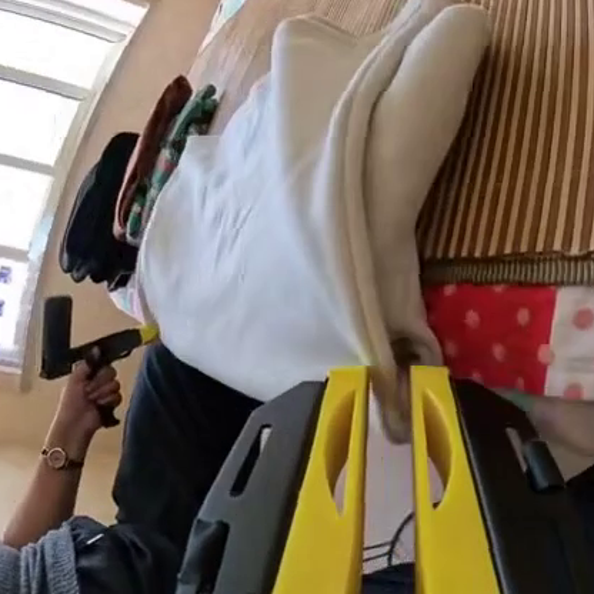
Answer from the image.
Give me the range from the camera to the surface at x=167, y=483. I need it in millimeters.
447
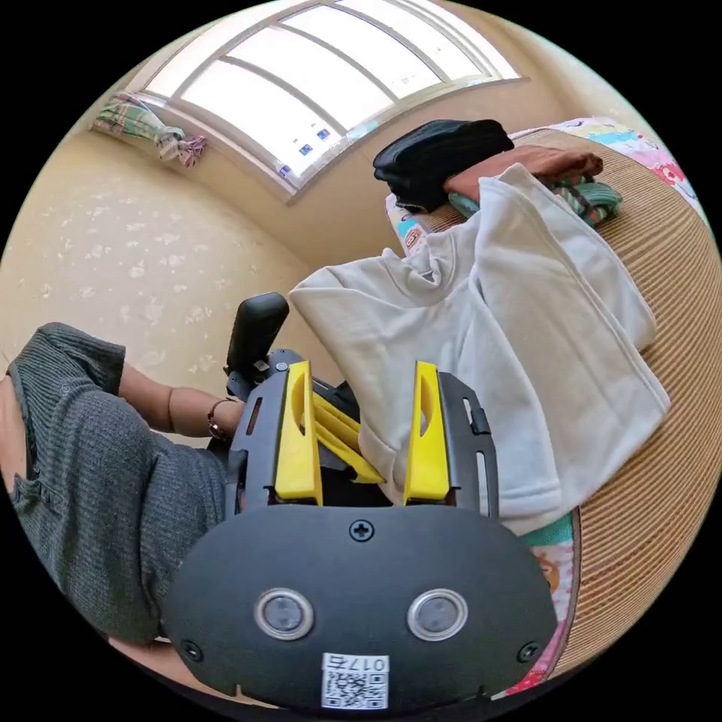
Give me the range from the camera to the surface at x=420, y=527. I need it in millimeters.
44
